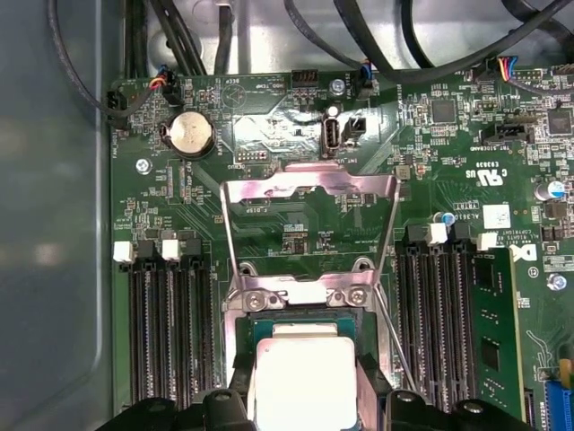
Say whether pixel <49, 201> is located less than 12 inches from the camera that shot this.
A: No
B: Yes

B: Yes

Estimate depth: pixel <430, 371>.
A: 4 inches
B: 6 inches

B: 6 inches

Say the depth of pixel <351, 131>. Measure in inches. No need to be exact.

6 inches

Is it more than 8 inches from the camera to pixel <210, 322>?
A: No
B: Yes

A: No

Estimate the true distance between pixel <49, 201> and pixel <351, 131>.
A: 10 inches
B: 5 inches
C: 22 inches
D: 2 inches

B: 5 inches

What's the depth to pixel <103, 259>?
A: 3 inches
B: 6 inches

B: 6 inches

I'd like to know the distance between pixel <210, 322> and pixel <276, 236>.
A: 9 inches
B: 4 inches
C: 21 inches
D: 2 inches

D: 2 inches

